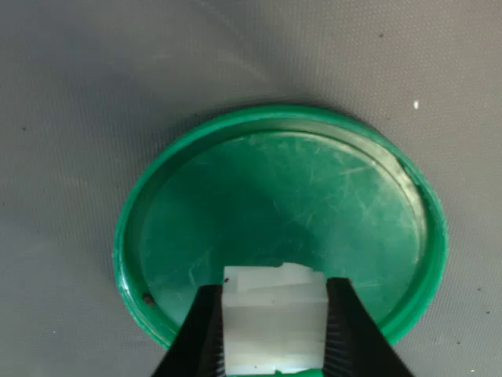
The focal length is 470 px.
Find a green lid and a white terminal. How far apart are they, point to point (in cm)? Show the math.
Green lid: at (314, 204), depth ≈ 12.5 cm
White terminal: at (272, 321), depth ≈ 11.1 cm
Difference in the image plane ≈ 2.9 cm
Depth difference = 12.5 - 11.1 = 1.4 cm
Distance = √(difference in the image plane² + depth difference²) = √(2.9² + 1.4²) = 3.2 cm
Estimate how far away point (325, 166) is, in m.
0.12
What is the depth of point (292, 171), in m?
0.12
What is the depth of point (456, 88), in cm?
11.4
